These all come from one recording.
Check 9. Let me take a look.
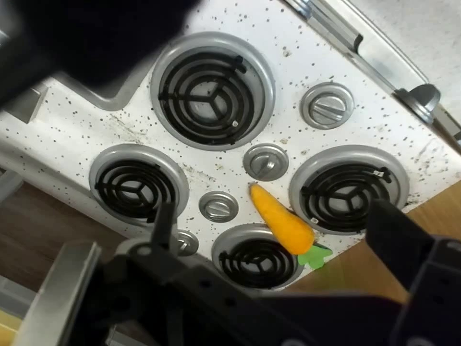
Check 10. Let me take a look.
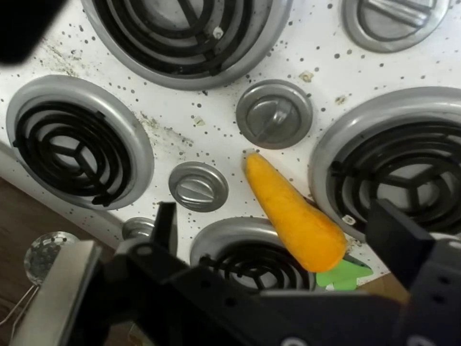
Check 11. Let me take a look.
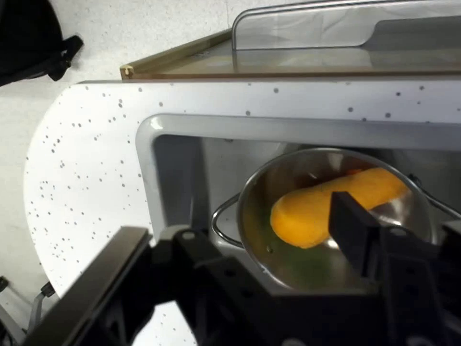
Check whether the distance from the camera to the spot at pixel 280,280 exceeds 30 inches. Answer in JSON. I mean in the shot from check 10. {"value": false}
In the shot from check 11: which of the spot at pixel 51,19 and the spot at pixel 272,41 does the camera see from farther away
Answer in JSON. {"value": "spot at pixel 51,19"}
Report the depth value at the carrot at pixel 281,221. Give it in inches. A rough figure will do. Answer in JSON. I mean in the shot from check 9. {"value_in": 18}
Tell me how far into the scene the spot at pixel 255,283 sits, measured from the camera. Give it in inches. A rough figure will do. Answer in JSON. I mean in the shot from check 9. {"value_in": 21}
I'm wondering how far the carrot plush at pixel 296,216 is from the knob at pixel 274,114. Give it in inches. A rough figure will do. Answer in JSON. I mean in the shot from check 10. {"value_in": 3}
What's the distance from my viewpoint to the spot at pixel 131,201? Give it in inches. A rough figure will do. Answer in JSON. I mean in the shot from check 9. {"value_in": 18}
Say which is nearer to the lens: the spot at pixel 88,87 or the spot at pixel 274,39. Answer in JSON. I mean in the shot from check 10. {"value": "spot at pixel 274,39"}
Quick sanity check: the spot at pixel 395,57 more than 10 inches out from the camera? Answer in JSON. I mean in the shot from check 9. {"value": true}
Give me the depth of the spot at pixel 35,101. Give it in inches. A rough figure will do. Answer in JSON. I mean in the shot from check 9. {"value_in": 16}
